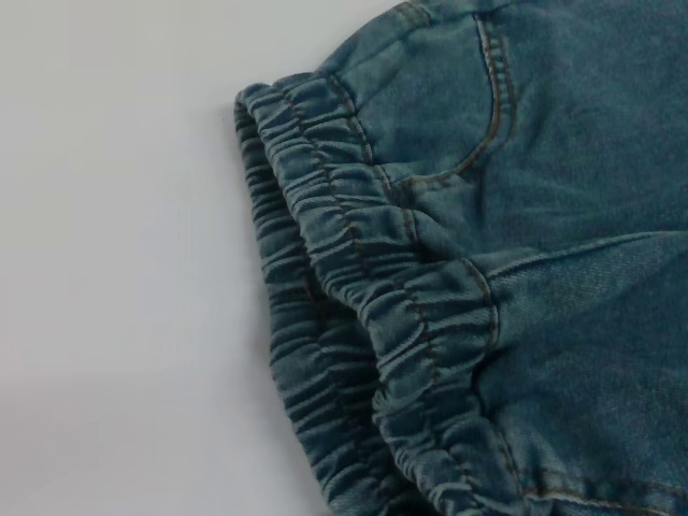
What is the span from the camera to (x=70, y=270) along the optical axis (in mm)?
260

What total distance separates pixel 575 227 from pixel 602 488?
0.321 ft

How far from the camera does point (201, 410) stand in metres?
0.237

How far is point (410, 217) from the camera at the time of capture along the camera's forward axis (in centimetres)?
25.2

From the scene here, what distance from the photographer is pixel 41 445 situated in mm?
231

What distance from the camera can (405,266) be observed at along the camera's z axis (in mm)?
244

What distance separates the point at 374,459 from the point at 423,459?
0.056 feet

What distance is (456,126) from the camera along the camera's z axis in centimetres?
29.1

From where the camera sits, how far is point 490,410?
23.5 centimetres

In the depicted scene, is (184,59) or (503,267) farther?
(184,59)

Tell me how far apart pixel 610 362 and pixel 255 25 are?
0.717 ft

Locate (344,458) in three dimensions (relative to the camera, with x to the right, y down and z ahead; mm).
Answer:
(3, 68, 224)

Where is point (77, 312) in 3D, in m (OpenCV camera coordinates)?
(-0.099, 0.020, 0.253)

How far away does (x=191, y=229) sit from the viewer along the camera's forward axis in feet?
0.883

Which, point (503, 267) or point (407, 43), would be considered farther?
point (407, 43)

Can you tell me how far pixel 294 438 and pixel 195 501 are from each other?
0.039 meters

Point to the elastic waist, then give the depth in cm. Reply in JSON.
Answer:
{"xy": [355, 321], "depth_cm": 23.9}
